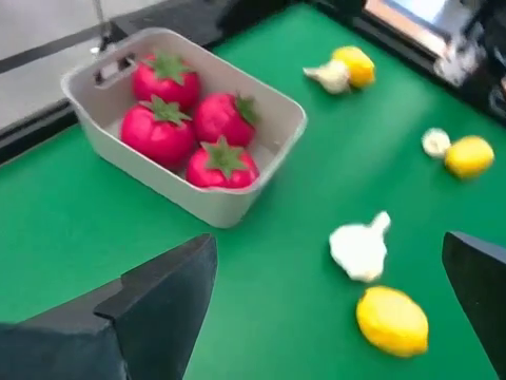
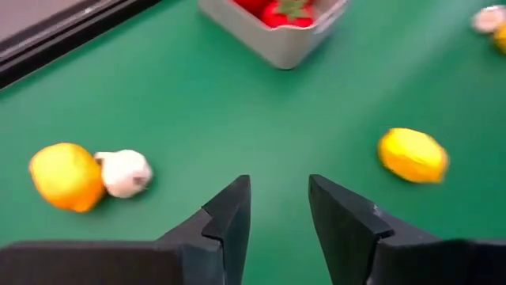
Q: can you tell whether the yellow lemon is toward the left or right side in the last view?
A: left
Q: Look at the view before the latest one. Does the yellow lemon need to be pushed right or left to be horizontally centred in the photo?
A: left
